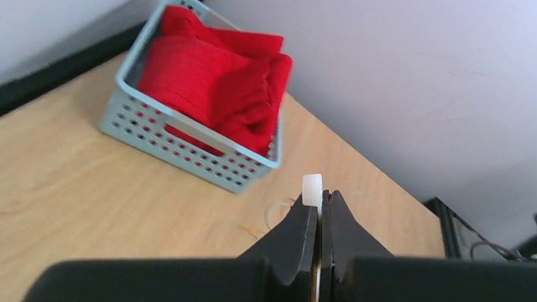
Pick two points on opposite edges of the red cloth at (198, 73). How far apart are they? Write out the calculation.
True size ~ 19.0 cm
Endpoints: (147, 58), (281, 99)
Size in the image = sqrt((281 - 147)**2 + (99 - 58)**2) = 140 px
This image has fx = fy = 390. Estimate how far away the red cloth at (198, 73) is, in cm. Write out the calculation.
Distance from the camera = focal length * true size / size in the image = 390 * 19.0 / 140 = 52.9 cm
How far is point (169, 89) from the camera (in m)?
0.468
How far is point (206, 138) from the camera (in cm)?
44.0
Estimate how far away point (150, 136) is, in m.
0.448
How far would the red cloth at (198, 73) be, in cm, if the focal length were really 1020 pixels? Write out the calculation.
Distance from the camera = focal length * true size / size in the image = 1020 * 19.0 / 140 = 138.4 cm
